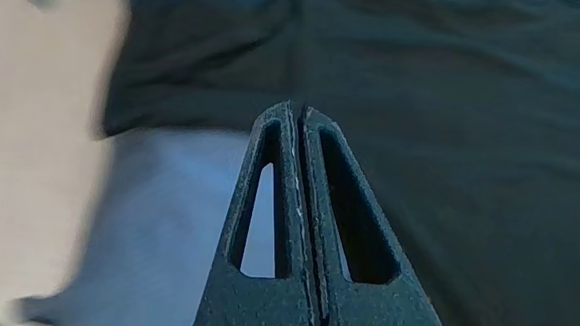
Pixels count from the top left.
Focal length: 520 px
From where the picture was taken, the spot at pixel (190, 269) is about 448 millimeters away.
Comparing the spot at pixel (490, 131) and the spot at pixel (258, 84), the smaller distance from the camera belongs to the spot at pixel (258, 84).
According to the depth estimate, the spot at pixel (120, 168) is 472 millimeters from the camera.
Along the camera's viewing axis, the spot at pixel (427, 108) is 551 millimeters out.
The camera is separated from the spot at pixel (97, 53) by 981 millimeters.
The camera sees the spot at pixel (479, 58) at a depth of 590 millimeters.
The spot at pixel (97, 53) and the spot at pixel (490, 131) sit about 739 millimeters from each other.
